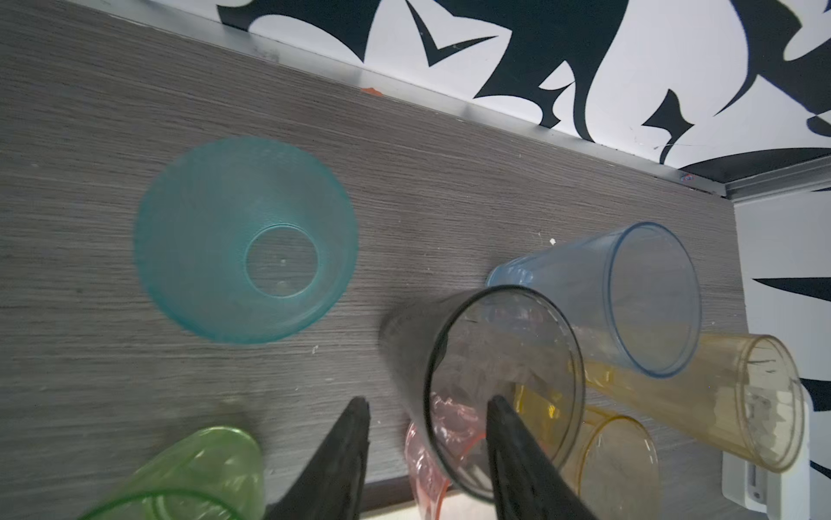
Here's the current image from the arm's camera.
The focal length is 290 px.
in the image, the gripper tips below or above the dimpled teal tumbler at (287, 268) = Below
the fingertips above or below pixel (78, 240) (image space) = Below
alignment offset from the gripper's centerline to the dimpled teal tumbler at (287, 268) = Left: 4 in, down: 1 in
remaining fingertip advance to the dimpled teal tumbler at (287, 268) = 5 in
